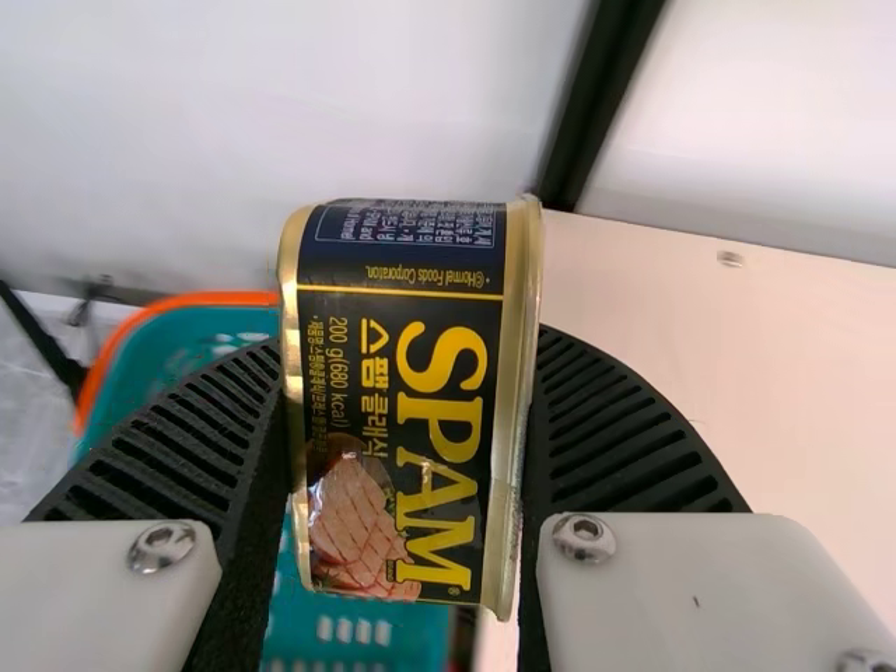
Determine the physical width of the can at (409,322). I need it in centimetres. 4.6
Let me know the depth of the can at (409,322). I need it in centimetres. 9.8
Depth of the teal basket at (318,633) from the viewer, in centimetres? 50.8
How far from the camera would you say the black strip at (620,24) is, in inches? 12.3
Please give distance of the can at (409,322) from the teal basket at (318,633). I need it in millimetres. 514
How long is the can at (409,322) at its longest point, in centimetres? 8.3
